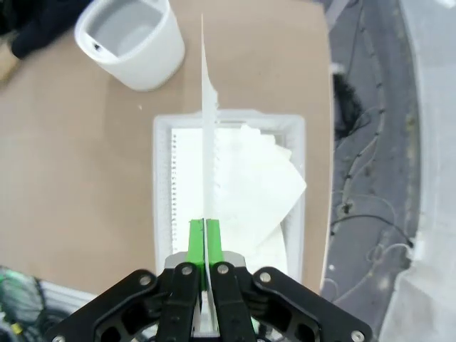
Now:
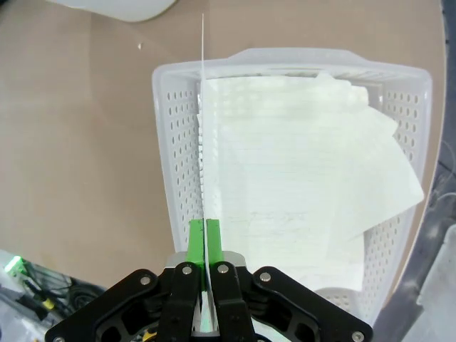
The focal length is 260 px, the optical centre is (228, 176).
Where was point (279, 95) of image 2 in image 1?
[220, 139]
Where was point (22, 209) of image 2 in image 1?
[21, 219]
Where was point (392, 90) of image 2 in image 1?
[287, 135]
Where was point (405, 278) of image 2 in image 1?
hidden
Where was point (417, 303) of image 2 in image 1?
out of view
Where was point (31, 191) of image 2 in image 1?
[35, 202]
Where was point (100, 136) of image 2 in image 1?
[104, 162]
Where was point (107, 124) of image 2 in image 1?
[111, 154]
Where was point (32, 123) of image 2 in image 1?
[49, 148]
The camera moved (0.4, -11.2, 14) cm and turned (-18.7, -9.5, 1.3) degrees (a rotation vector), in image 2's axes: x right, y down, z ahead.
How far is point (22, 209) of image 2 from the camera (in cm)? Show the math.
Match in image 1: (21, 219)
Lens distortion: too large to triangulate
Depth by eye: about 36.3 cm
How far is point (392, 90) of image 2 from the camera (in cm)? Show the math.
Match in image 1: (287, 135)
Lens distortion: too large to triangulate
Depth by eye: about 19.0 cm
